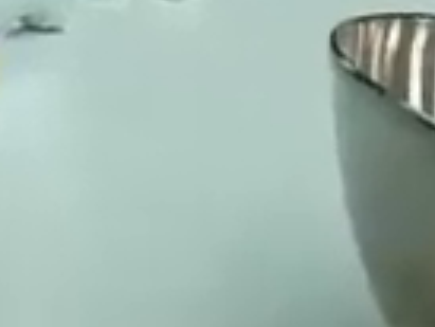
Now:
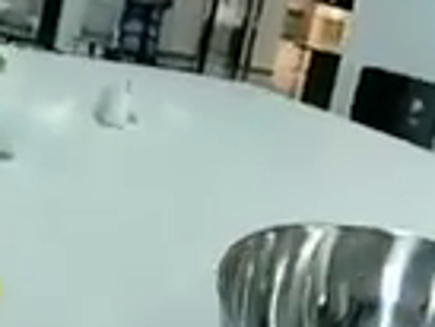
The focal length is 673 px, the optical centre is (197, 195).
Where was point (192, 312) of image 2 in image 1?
[285, 169]
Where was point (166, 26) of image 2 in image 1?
out of view
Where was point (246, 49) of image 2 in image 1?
out of view
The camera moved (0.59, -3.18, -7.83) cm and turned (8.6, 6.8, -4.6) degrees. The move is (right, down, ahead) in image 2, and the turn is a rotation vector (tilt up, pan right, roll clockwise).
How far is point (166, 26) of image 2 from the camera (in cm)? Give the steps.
Same point in image 1: out of view, so can't triangulate
Depth ≈ 603.8 cm
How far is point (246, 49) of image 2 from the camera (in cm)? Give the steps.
Same point in image 1: out of view, so can't triangulate
Depth ≈ 582.7 cm
